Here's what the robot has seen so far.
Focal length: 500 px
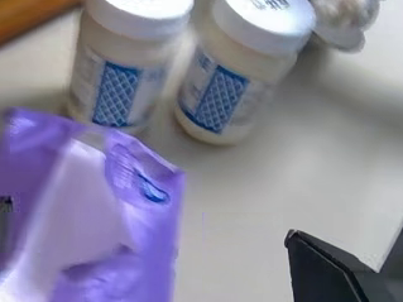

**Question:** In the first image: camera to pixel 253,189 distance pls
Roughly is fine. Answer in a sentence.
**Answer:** I'd estimate 303 mm.

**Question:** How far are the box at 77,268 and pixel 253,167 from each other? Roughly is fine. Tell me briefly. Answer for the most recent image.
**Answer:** About 168 mm, straight-line.

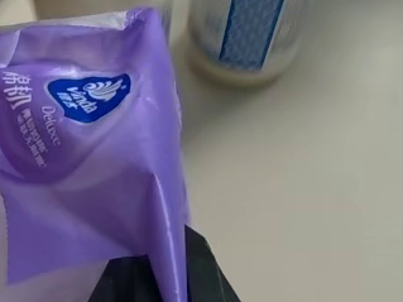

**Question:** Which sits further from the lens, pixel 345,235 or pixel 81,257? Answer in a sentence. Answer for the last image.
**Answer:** Pixel 345,235 is further.

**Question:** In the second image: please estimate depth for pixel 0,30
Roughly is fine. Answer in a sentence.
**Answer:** Pixel 0,30 sits about 117 mm away.

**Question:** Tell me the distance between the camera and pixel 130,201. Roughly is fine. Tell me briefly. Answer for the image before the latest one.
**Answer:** Roughly 195 mm.

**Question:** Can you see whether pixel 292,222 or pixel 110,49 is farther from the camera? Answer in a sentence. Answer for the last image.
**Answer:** Pixel 292,222 is further.

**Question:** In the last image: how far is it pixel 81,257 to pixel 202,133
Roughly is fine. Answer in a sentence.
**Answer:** I'd say 136 mm.

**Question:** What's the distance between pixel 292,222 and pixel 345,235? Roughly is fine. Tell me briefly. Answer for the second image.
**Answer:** Around 20 mm, point to point.

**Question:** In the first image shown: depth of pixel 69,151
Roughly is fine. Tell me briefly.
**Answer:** About 199 mm from the camera.

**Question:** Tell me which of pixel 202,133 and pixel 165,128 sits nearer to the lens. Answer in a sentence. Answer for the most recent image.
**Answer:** It looks like pixel 165,128 is nearer.

